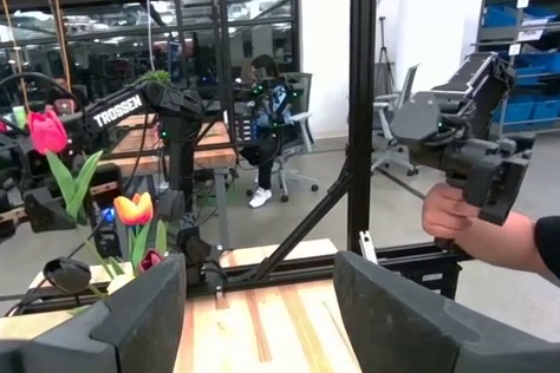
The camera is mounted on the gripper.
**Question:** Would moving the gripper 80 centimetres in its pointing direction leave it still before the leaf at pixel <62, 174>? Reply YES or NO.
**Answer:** NO.

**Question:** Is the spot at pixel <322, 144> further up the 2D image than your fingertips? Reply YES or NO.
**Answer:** YES.

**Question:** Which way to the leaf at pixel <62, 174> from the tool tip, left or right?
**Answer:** Left.

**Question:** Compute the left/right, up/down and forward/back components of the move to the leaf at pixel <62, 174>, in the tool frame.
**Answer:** Left: 22.0 centimetres / down: 7.4 centimetres / forward: 36.5 centimetres.

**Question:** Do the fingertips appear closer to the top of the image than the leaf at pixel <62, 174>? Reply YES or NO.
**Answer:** NO.

